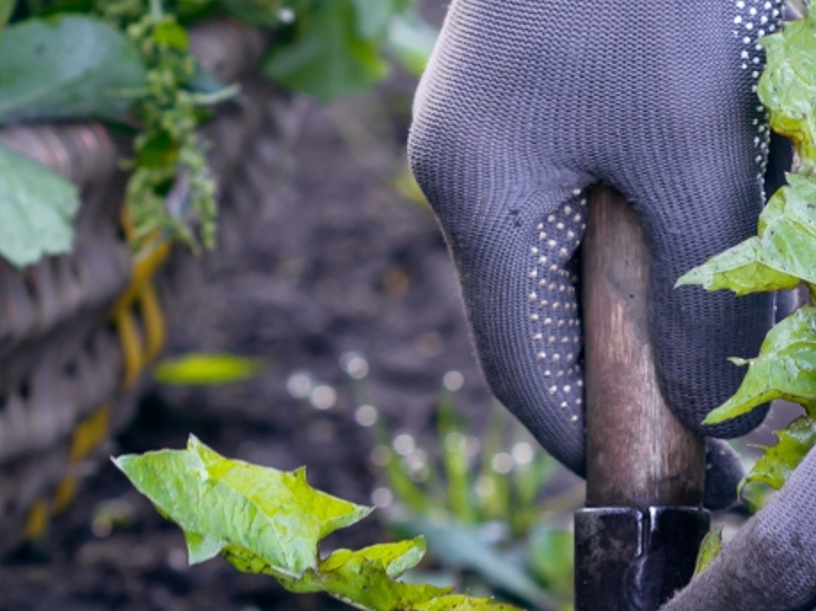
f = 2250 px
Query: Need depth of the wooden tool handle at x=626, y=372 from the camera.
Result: 0.511 metres
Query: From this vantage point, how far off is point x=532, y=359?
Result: 0.522 metres
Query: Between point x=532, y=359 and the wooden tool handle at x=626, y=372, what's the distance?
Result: 0.025 metres
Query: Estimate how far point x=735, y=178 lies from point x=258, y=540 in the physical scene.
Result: 0.136 metres
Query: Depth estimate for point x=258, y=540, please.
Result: 0.468 metres
